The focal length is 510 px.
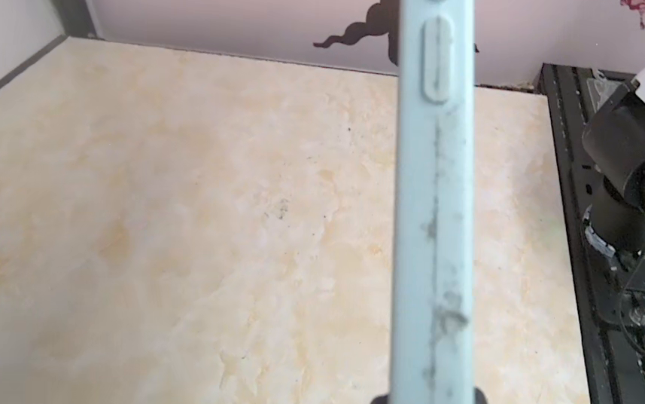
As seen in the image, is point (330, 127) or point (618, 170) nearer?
point (618, 170)

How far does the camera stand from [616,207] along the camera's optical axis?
41.8cm

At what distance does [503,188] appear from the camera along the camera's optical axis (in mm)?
533

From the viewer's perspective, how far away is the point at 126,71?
0.733 m

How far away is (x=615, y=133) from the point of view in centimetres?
38.1

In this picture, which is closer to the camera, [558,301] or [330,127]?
[558,301]

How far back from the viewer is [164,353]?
0.444 metres

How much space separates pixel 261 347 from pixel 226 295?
0.060 m

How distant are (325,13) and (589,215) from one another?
472 millimetres

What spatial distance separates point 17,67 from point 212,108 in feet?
1.042

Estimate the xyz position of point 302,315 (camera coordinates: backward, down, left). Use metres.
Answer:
(-0.454, 0.087, 0.011)

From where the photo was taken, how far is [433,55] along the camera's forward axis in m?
0.064

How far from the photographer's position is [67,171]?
0.599 meters

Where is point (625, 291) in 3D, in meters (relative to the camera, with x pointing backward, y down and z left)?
(-0.418, 0.075, -0.270)

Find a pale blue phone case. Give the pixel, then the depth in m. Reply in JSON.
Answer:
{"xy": [436, 174], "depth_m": 0.063}

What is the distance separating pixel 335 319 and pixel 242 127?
10.91 inches

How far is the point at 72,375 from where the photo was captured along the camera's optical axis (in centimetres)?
44.0
